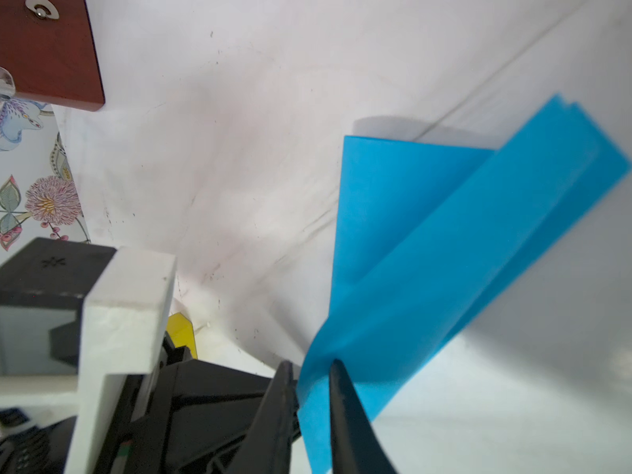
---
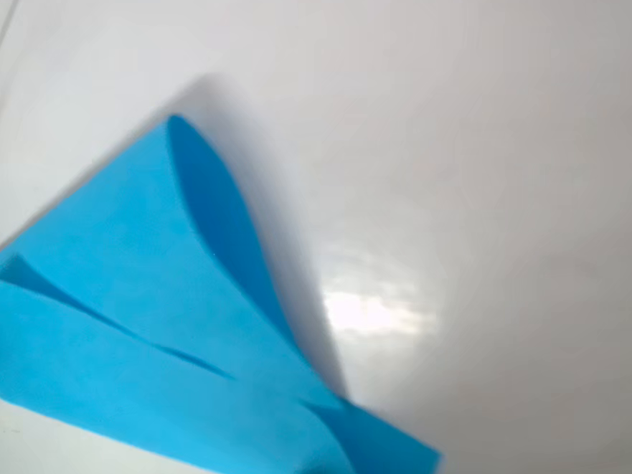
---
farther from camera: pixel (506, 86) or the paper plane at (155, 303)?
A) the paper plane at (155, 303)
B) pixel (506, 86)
A
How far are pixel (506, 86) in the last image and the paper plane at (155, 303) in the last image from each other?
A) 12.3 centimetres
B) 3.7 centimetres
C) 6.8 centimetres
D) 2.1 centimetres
C
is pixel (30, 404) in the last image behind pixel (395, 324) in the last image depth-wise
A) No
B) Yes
B
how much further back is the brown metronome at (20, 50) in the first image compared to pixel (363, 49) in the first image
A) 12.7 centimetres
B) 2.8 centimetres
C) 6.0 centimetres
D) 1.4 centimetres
A
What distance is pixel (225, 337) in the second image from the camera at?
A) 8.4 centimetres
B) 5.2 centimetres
A
